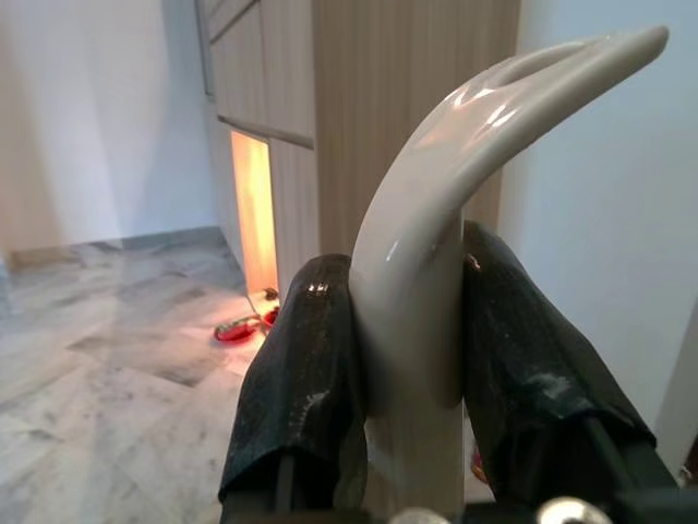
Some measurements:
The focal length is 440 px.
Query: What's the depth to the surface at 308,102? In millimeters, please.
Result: Around 793 mm.
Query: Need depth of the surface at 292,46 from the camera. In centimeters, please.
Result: Around 82.6 cm.
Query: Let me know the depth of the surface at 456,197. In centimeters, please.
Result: Around 6.6 cm.
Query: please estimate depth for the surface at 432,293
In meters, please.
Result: Around 0.066 m.
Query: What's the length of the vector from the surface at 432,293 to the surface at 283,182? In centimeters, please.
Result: Around 100.9 cm.
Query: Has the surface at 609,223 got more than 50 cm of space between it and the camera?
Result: Yes.
